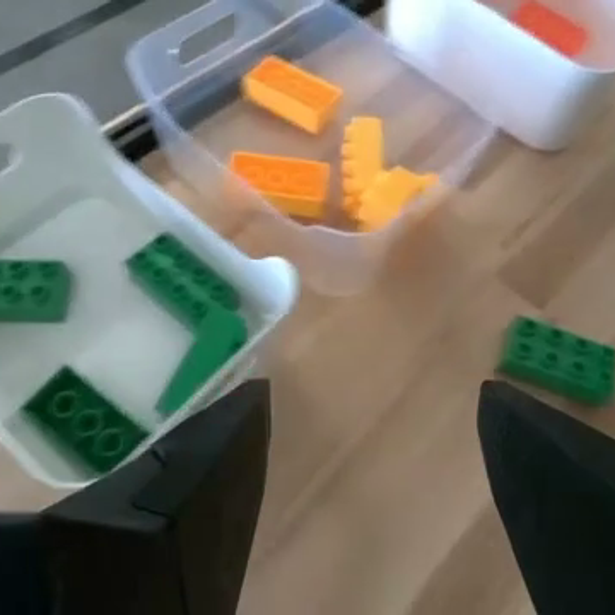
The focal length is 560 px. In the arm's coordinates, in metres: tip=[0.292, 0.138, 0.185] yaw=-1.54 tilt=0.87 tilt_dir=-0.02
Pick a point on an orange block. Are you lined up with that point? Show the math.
Orange block: at (282, 87)
Spot straight below the gripper: (329, 546)
Gap right in the image ≈ -0.038 m
Gap up in the image ≈ 0.304 m
Image right, in the arm's axes = (cos(yaw), sin(yaw)) = (cos(-1.54), sin(-1.54)) = (0.031, -1.000)
Image up, in the arm's axes = (-sin(yaw), cos(yaw)) = (1.000, 0.031)
Move = gap right · image right + gap up · image up = -0.038 · (0.031, -1.000) + 0.304 · (1.000, 0.031) = (0.303, 0.047) m
Target = tip + move = (0.292, 0.138) + (0.303, 0.047) = (0.595, 0.185) m
Length of the move = √(0.303² + 0.047²) = 0.307 m
Lined up (within 0.02 m)? 0.307 ≥ 0.02, so no
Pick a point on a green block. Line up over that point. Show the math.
Green block: at (556, 359)
Spot straight below the gripper: (329, 546)
Gap right in the image ≈ 0.130 m
Gap up in the image ≈ 0.099 m
Image right, in the arm's axes = (cos(yaw), sin(yaw)) = (cos(-1.54), sin(-1.54)) = (0.031, -1.000)
Image up, in the arm's axes = (-sin(yaw), cos(yaw)) = (1.000, 0.031)
Move = gap right · image right + gap up · image up = 0.130 · (0.031, -1.000) + 0.099 · (1.000, 0.031) = (0.103, -0.127) m
Target = tip + move = (0.292, 0.138) + (0.103, -0.127) = (0.395, 0.011) m
Length of the move = √(0.103² + (-0.127)²) = 0.164 m
Lined up to begin with (within 0.02 m)? 0.164 ≥ 0.02, so no
